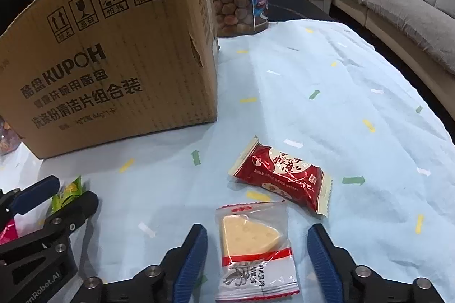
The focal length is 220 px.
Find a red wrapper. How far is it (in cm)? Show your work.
Pixel: (264, 166)
Edges: (240, 154), (329, 196)
Span in pixels = √((329 − 240)² + (196 − 154)²) = 98 px
True span ≈ 6.2 cm
Depth = focal length × true span ÷ span in pixels = 220 × 6.2 ÷ 98 = 13.9 cm
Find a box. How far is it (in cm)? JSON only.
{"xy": [109, 56], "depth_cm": 10.5}
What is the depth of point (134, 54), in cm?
11.0
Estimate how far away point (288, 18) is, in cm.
33.1
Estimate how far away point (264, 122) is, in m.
0.17
